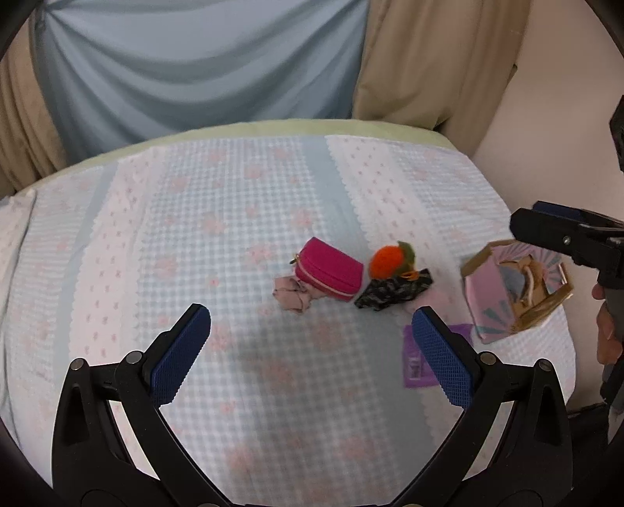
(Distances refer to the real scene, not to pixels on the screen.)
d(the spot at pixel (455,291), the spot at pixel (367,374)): 24 centimetres
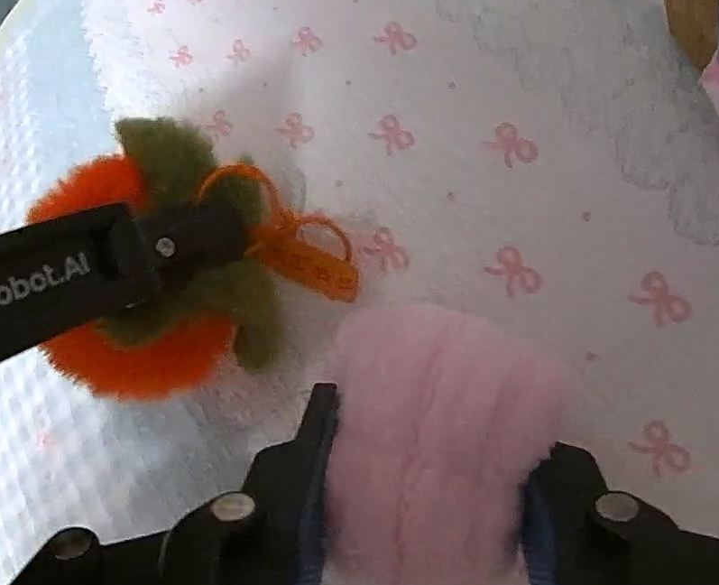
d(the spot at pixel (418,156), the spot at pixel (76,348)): 12 centimetres
